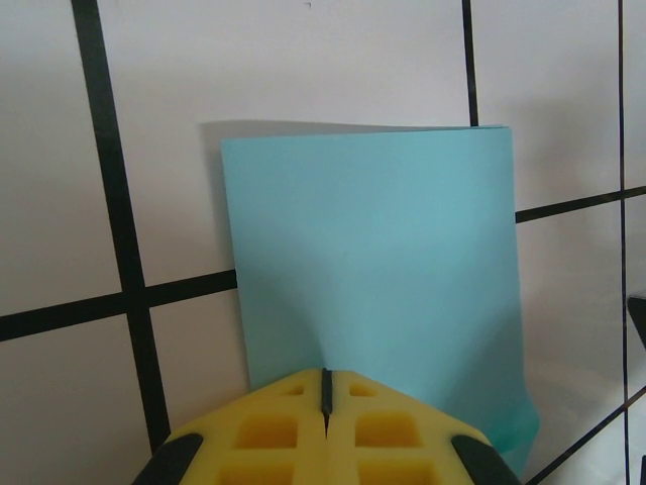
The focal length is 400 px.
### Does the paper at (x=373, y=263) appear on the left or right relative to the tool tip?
Confirmed: right.

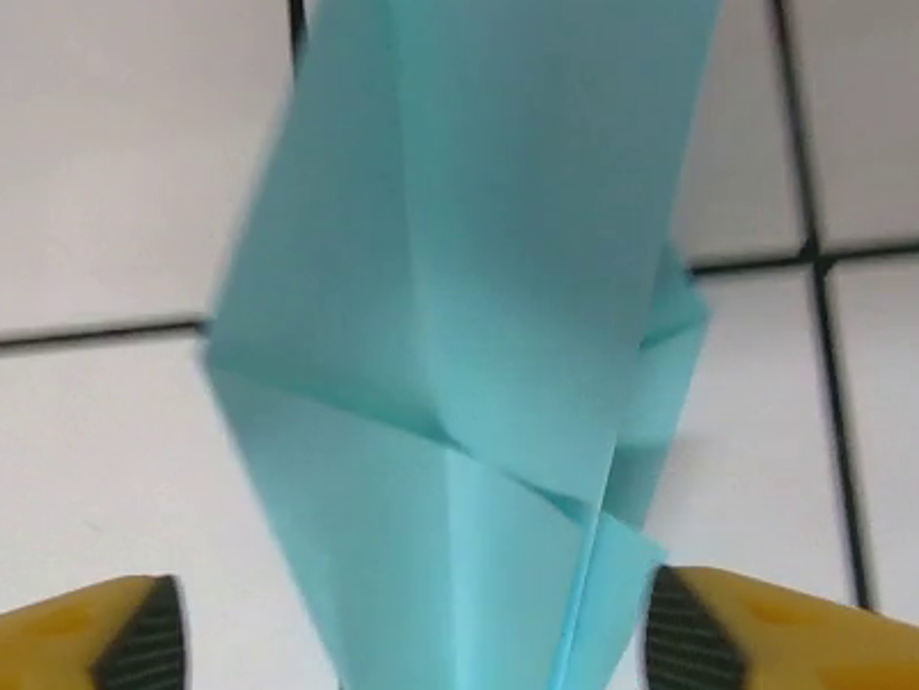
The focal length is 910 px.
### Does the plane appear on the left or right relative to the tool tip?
Confirmed: right.

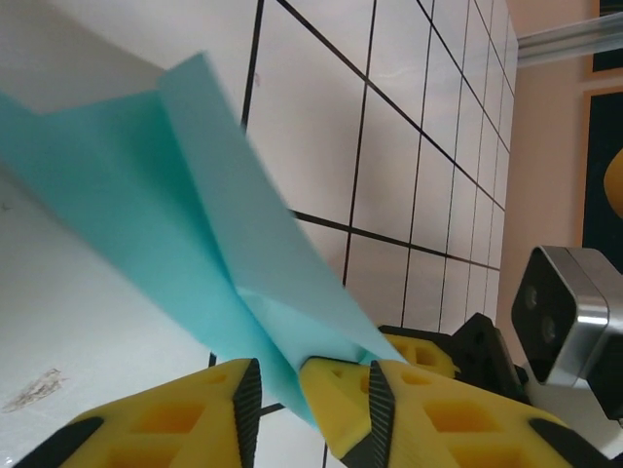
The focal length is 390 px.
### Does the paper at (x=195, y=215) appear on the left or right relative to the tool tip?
Confirmed: left.

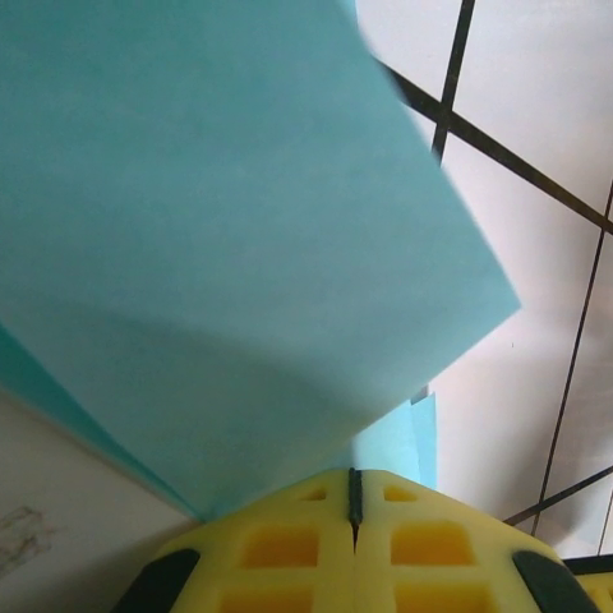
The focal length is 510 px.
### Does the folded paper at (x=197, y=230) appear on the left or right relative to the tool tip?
Confirmed: left.

